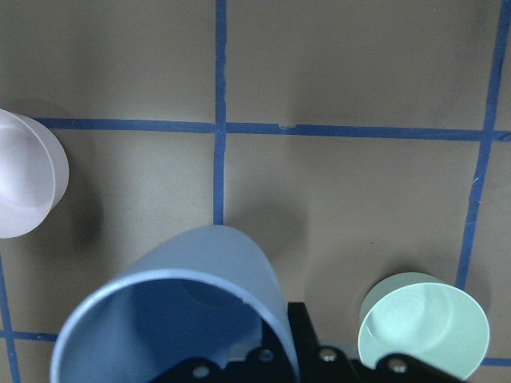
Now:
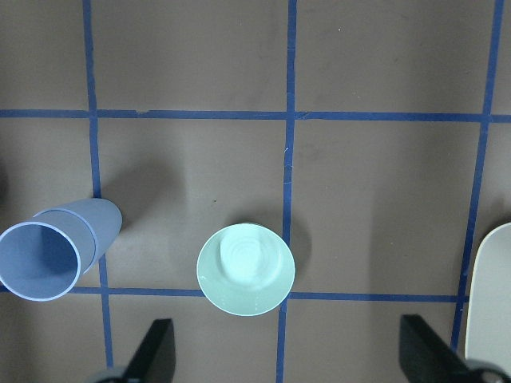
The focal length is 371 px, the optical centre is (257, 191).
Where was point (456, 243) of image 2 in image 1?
out of view
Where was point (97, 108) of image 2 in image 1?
[227, 120]
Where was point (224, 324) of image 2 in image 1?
out of view
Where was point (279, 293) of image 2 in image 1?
[458, 365]
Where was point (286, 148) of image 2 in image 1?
[475, 177]
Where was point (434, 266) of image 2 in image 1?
out of view
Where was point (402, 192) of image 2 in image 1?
out of view
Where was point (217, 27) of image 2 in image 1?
[402, 14]
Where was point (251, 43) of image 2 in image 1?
[447, 37]
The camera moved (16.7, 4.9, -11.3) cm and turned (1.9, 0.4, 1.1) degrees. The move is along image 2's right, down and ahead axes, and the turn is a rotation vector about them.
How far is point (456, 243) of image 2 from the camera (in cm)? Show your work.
In image 1: out of view, so can't triangulate
Estimated depth ~ 48.3 cm
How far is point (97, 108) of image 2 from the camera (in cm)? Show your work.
In image 1: (227, 120)
Lens distortion: small
With the camera's turn undone = (227, 120) rotated by (-1.9, -0.4, -1.1) degrees = (223, 133)
Parallax in x = 223 - 97 = 126 px
Pixels from centre = 223 - 257 = -34 px
Depth = (focal length * move right - pixels from centre * move ahead) / parallax = (371 * 16.7 - (-34) * (-11.3)) / 126 = (6195.7 - 384.2) / 126 = 5811.5 / 126 = 46.1 cm
